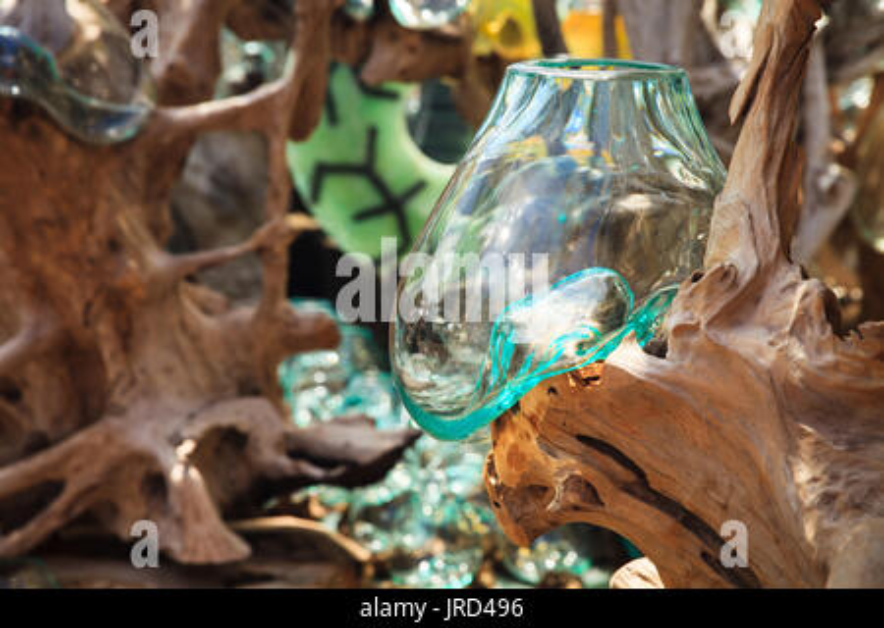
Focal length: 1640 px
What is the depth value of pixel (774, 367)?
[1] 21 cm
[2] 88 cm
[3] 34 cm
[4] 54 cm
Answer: 2
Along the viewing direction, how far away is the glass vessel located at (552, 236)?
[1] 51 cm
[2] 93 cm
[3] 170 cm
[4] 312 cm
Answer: 2
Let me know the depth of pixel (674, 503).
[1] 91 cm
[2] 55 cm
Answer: 1
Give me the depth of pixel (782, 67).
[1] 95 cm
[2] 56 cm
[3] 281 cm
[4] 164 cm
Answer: 1
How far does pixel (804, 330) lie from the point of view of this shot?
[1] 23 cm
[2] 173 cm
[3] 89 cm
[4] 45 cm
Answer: 3
